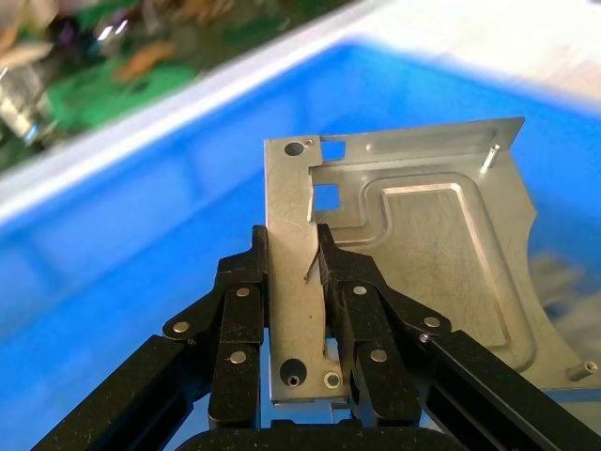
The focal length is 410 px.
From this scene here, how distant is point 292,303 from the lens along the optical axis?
0.492 feet

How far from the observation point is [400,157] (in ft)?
0.659

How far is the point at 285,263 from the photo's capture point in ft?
0.520

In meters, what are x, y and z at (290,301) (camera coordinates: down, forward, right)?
(0.028, 0.150, -0.004)

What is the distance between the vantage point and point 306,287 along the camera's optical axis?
0.504ft

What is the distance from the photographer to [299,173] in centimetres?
18.1

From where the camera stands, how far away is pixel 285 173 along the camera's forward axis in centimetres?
18.1

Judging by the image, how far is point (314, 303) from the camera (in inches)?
5.91

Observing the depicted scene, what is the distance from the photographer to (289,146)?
0.190 metres

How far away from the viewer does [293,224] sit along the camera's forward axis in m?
0.168
